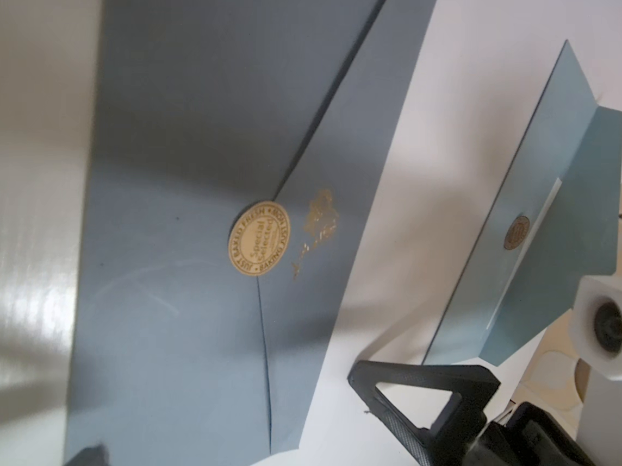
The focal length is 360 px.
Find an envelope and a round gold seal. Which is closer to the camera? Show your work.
Envelope: pixel (260, 44), depth ≈ 10.3 cm
Round gold seal: pixel (260, 234), depth ≈ 12.9 cm
Comparison: 10.3 < 12.9
Answer: envelope
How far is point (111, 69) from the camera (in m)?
0.084
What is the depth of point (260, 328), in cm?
14.9
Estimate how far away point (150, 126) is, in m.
0.094
